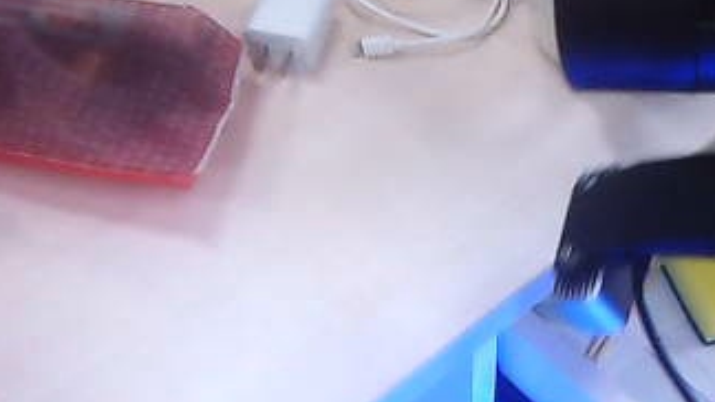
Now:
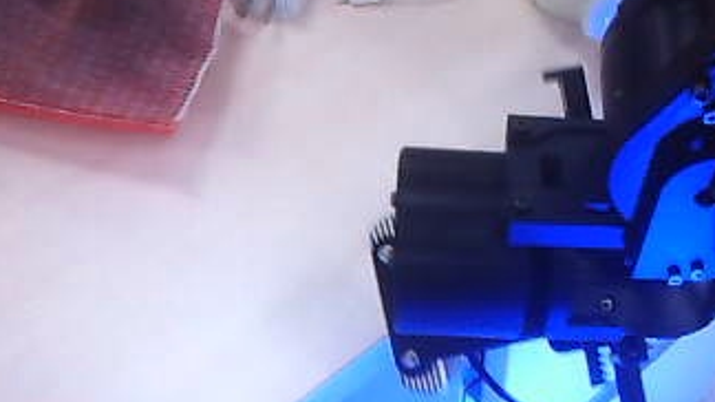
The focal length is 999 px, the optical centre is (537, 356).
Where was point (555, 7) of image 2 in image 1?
hidden
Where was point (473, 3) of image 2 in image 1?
[484, 54]
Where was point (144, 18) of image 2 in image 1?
[164, 74]
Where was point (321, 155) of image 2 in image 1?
[336, 204]
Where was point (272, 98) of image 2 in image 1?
[288, 149]
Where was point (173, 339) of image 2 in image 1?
[191, 387]
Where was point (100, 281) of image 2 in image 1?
[120, 331]
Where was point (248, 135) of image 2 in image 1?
[265, 186]
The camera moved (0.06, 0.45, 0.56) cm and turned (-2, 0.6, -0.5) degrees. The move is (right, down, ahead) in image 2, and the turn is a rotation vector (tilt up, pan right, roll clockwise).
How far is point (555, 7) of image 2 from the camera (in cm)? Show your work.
Same point in image 1: hidden, so can't triangulate
Estimated depth ≈ 54.4 cm
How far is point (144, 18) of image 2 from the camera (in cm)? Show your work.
Same point in image 1: (164, 74)
Lens distortion: small
Corrected for the turn = (164, 74) rotated by (2, -0.6, 0.5) degrees = (151, 31)
Shift in y = 31 - 18 = 13 px
Pixels from centre = 31 - 356 = -325 px
Depth = (focal length * move down - pixels from centre * move ahead) / shift = (999 * 0.45 - (-325) * 0.56) / 13 = (449.55 - (-182)) / 13 = 631.55 / 13 = 48.6 cm
